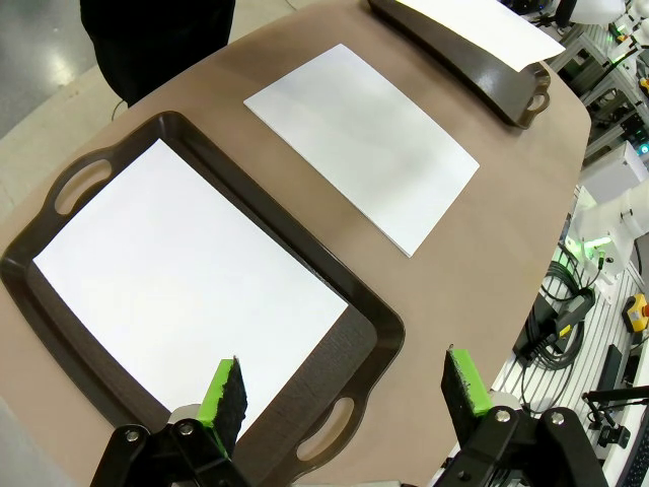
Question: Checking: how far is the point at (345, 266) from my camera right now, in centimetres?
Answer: Close to 40.8cm.

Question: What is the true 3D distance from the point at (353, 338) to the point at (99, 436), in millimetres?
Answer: Straight line: 293mm.

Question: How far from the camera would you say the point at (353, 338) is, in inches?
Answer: The point at (353, 338) sits about 15.5in away.

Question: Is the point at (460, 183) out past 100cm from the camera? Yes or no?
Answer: no

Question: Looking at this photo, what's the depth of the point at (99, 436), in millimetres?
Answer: The point at (99, 436) sits about 285mm away.

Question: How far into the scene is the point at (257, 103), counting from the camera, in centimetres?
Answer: Looks like 45.2cm.

